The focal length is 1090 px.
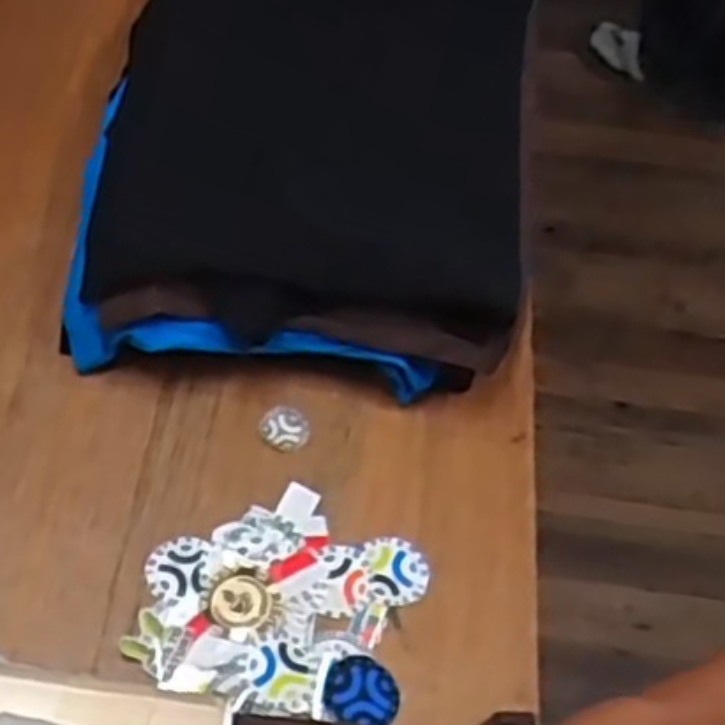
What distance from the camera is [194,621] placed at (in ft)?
2.466

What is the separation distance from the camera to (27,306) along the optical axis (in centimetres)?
88.3

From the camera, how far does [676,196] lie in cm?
213.1

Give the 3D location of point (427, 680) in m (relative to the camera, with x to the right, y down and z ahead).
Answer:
(0.045, 0.222, 0.753)

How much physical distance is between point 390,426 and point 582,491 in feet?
3.094

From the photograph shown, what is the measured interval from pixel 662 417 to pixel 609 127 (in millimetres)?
647

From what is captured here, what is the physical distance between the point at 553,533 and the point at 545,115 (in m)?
0.899

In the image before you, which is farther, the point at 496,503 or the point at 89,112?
the point at 89,112

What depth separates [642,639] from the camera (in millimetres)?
1633

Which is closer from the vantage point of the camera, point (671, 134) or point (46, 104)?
point (46, 104)

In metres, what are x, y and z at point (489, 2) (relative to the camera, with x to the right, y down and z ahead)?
(0.135, -0.385, 1.209)

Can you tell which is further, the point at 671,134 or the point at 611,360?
the point at 671,134

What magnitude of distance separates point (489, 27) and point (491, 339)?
52.6cm

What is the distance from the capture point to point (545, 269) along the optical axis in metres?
1.946

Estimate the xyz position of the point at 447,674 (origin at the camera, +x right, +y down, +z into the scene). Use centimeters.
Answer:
(5.9, 21.8, 75.5)

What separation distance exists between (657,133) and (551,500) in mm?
874

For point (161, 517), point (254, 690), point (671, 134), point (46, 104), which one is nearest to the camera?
point (254, 690)

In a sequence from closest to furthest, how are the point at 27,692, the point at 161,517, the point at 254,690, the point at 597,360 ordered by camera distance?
the point at 27,692
the point at 254,690
the point at 161,517
the point at 597,360

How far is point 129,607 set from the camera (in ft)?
2.482

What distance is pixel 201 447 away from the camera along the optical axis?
834 millimetres

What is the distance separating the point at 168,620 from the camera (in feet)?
2.471

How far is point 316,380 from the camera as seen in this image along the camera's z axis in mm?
867

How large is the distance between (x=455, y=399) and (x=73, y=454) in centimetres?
30.2
